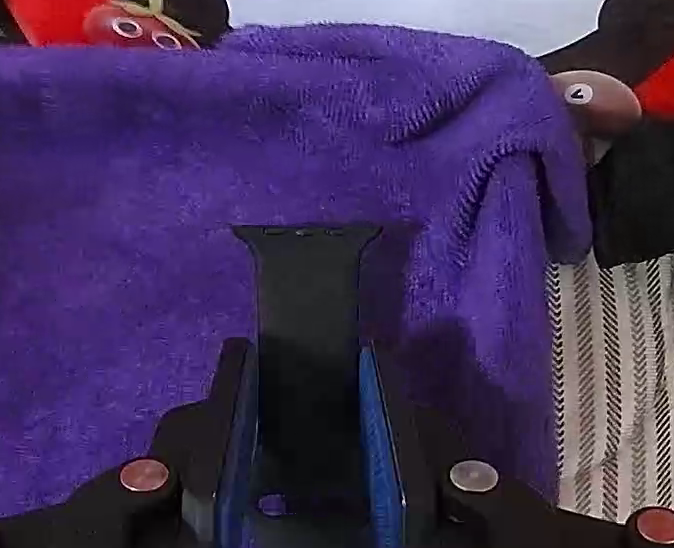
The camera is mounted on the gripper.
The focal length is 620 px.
> Tell me the distance between the camera and pixel (570, 10). Give it in cm. Roughly is fine.
12 centimeters or so.
> How far into the scene is pixel (480, 487), counting from the camera? Give it in cm. Roughly is fine.
8 centimeters from the camera.
> At what distance from the camera does pixel (177, 325) appear? Give it in cm. Roughly is fine.
The depth is 15 centimeters.
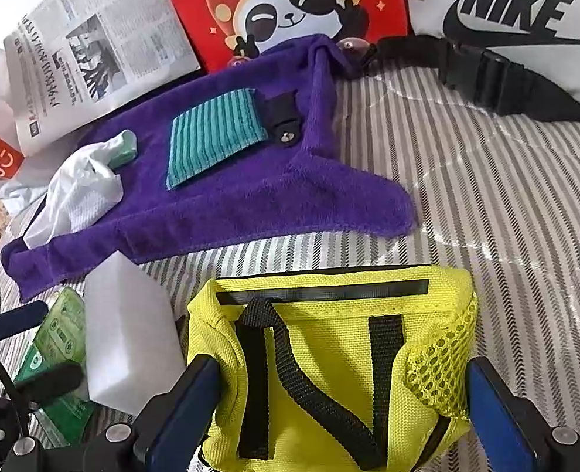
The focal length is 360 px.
> Tell me the distance between the camera and pixel (217, 331). Give it in cm. Roughly is fine.
11 centimeters or so.
> How far into the scene is pixel (375, 2), counting from the camera? Give it in cm. Roughly is fine.
29 centimeters from the camera.
> At what distance from the camera does pixel (502, 177) appear? Give it in cm. Roughly is fine.
The depth is 19 centimeters.
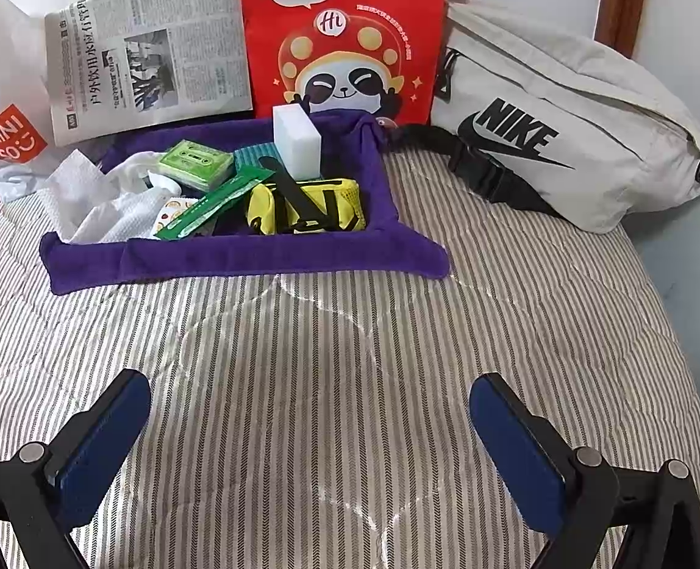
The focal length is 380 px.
> Tell me the distance between the camera and pixel (293, 12). Give it in cm. Roughly is fine.
34 centimeters or so.
> How far into the scene is pixel (546, 138), counting from the camera? Give it in cm. Roughly is fine.
34 centimeters from the camera.
> At what distance from the camera does pixel (328, 66) appear? Give it in cm. Roughly is fine.
The depth is 39 centimeters.
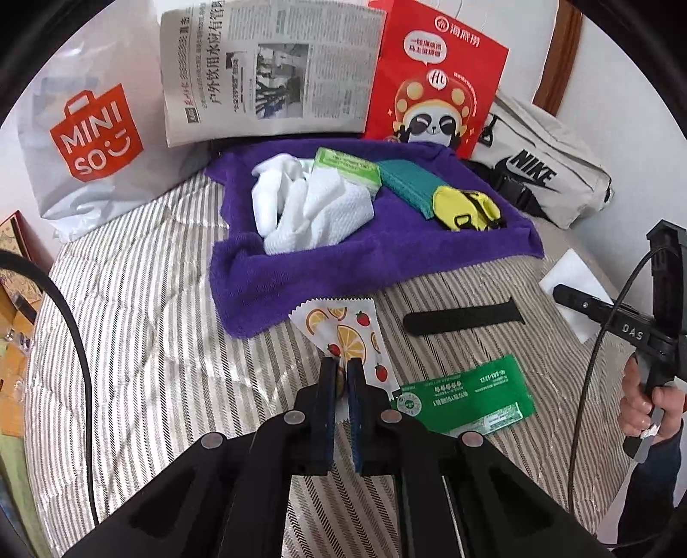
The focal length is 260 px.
> Tell me the distance between the camera and pixel (509, 401). Give it in cm. Roughly is fine.
15 centimeters or so.
> How far into the scene is pixel (496, 492), counting from the camera? Give it in cm. Roughly is fine.
4 centimeters from the camera.
> At what distance from the camera does pixel (169, 415) appear? Give it in cm. Roughly is fine.
The depth is 13 centimeters.
